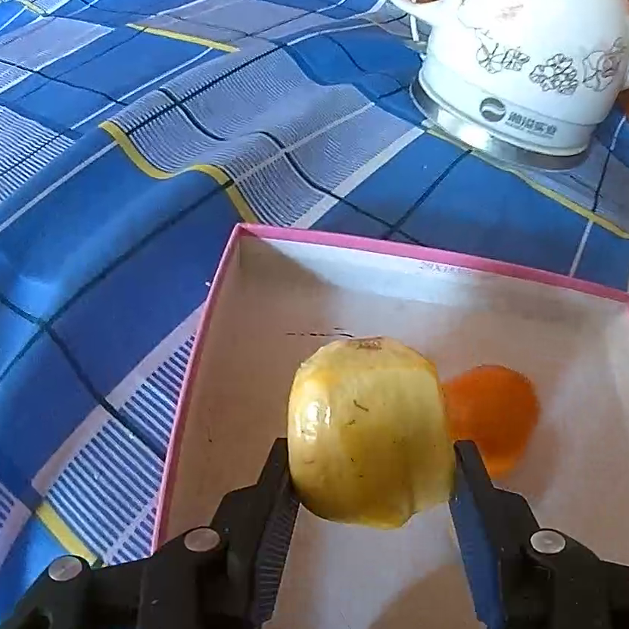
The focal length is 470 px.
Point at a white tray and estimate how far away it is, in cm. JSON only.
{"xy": [601, 472], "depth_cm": 17.5}
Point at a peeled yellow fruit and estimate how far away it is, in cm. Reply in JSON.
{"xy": [369, 445], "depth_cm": 9.6}
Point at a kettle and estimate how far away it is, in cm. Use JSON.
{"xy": [534, 45], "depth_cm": 23.9}
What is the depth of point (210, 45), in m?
0.33
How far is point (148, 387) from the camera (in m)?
0.16
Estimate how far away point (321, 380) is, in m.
0.10
